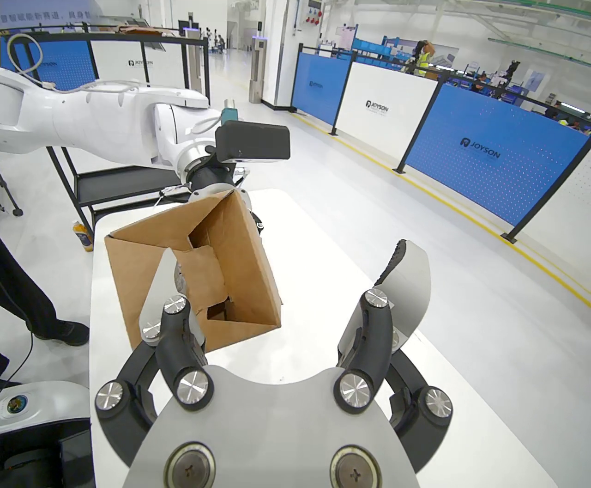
Question: What's the depth to pixel (113, 356)? Round it.
Answer: About 0.4 m.

Question: What's the depth to pixel (304, 192)? Round it.
Answer: About 2.2 m.

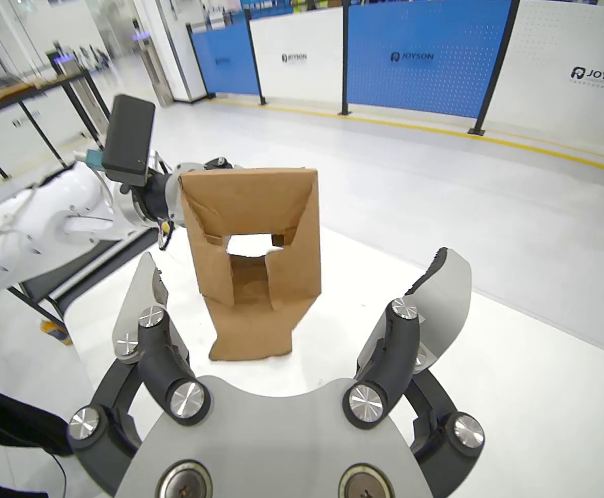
Question: What's the depth to pixel (337, 125)? Round it.
Answer: About 2.8 m.

Question: What's the depth to pixel (152, 81)? Round it.
Answer: About 3.7 m.

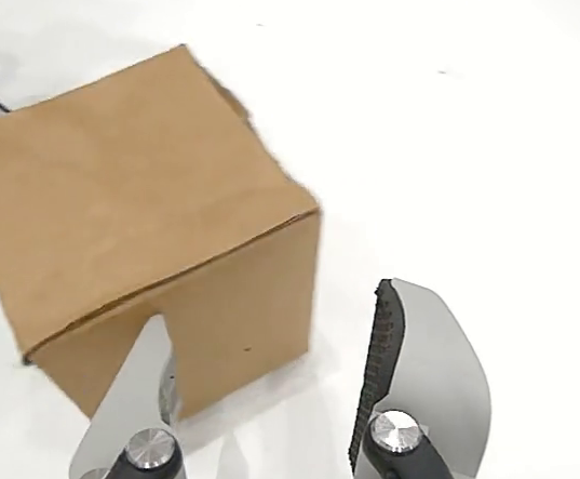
Question: What's the depth to pixel (217, 447)? Round it.
Answer: About 0.2 m.

